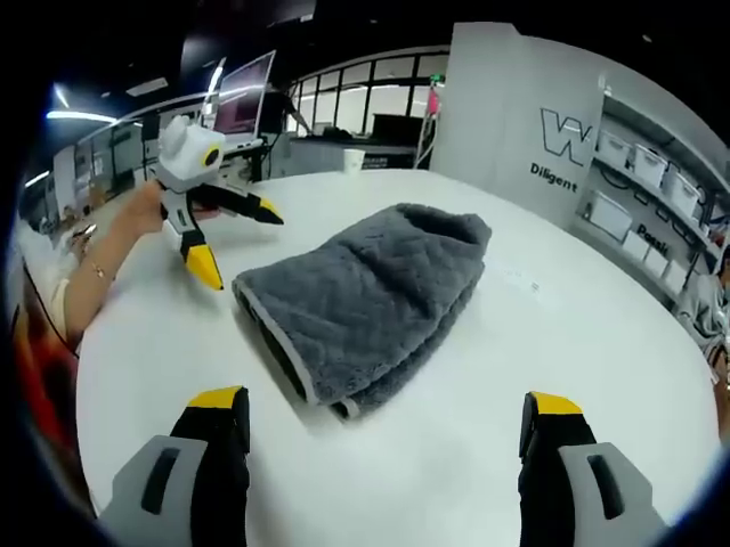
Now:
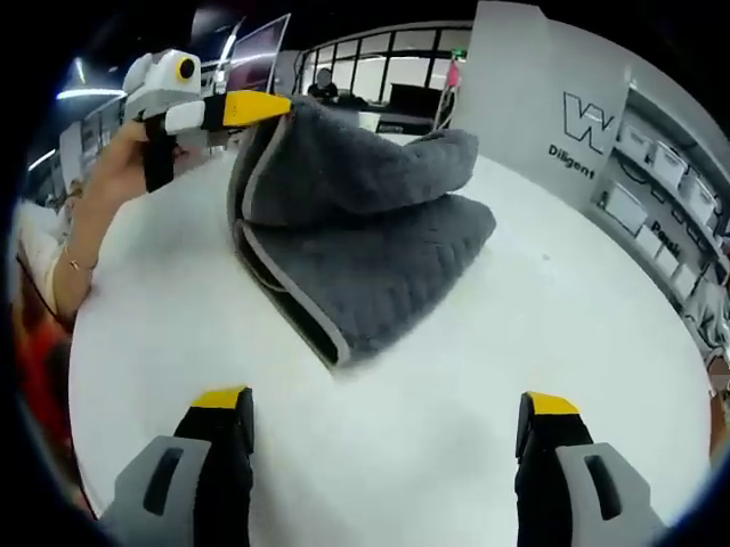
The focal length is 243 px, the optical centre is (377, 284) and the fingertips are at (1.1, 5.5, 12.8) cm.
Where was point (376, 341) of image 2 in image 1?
[381, 390]
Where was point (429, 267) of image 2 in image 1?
[424, 320]
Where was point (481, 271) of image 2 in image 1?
[474, 312]
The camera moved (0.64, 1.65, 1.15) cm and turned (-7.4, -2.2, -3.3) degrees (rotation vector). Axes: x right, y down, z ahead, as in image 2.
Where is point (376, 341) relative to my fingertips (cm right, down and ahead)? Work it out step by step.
Match in image 1: (381, 390)
Lens distortion: too large to triangulate
Depth: about 14.7 cm
Right of the camera = (x - centre x) * depth / focal length = (376 - 377) * 14.7 / 243 = -0.1 cm
Down from the camera = (y - centre y) * depth / focal length = (341 - 284) * 14.7 / 243 = 3.4 cm
From the fingertips = (right, down, depth) - fingertips = (-0.1, 3.4, 14.7) - (1.1, 5.5, 12.8) = (-1.2, -2.1, 1.9) cm
Is that point where the fingertips would close? no
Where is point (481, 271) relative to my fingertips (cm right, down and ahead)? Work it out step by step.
Match in image 1: (474, 312)
Lens distortion: too large to triangulate
Depth: about 24.2 cm
Right of the camera: about 11.1 cm
Down from the camera: about -1.4 cm
From the fingertips = (right, down, depth) - fingertips = (11.1, -1.4, 24.2) - (1.1, 5.5, 12.8) = (10.0, -6.9, 11.4) cm
Is that point where the fingertips would close? no
